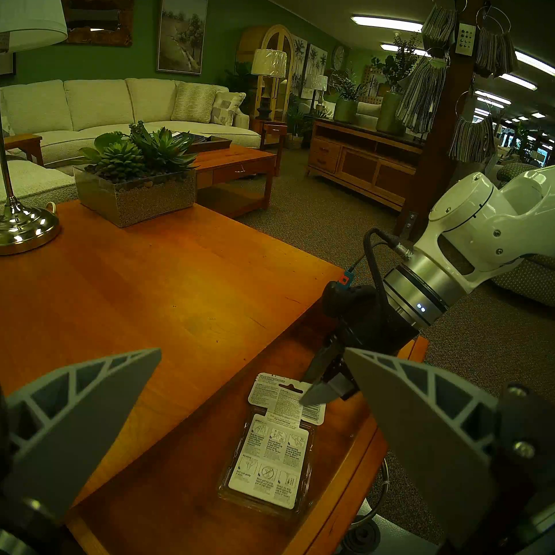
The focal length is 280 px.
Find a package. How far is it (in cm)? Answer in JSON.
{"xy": [266, 474], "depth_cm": 27.5}
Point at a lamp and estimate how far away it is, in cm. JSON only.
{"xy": [269, 63], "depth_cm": 263.3}
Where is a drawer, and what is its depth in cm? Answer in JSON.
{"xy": [325, 161], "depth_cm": 307.4}
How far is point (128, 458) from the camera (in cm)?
21.0
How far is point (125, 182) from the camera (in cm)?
51.2
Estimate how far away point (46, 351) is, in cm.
28.4
